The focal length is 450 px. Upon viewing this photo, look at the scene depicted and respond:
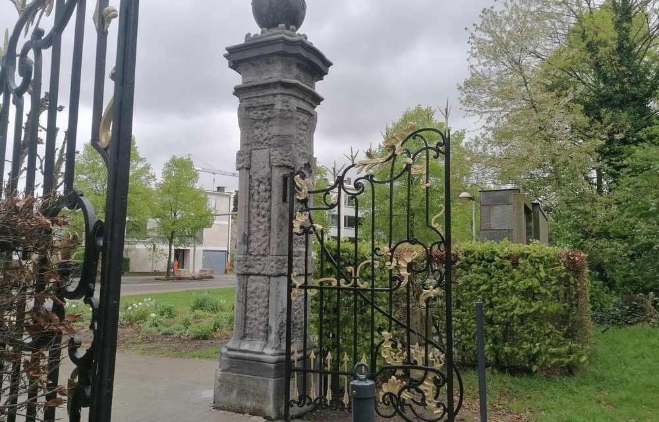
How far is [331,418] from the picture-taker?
15.5 feet

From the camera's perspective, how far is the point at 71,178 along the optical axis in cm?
182

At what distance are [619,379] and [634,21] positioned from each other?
660 inches

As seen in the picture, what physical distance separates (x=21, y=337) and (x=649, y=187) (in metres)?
15.2

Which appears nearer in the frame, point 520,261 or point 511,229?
point 520,261

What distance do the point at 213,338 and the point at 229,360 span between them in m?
4.86

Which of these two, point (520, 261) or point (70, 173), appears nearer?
point (70, 173)

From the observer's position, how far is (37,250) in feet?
5.24

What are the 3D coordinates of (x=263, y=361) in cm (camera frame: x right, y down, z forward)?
(-67, 154, 465)

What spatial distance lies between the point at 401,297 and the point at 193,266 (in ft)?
136

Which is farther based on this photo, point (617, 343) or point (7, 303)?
point (617, 343)

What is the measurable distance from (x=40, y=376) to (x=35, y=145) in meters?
0.91

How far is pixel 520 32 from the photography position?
18.0 m

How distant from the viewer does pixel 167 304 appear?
38.5 ft

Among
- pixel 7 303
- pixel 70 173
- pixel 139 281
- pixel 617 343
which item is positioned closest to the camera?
pixel 7 303

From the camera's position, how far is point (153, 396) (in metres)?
5.44

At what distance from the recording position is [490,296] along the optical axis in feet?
22.0

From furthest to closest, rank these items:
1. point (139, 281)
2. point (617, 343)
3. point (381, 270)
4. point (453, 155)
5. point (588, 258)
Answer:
1. point (139, 281)
2. point (453, 155)
3. point (588, 258)
4. point (617, 343)
5. point (381, 270)

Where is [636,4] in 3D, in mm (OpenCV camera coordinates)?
(11900, -7989, 17609)

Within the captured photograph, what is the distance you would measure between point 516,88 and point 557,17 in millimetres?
4395

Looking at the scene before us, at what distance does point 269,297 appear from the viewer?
483 centimetres

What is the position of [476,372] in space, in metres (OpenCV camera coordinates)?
(2.14, 2.36, 6.62)

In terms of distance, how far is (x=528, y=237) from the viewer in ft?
35.0
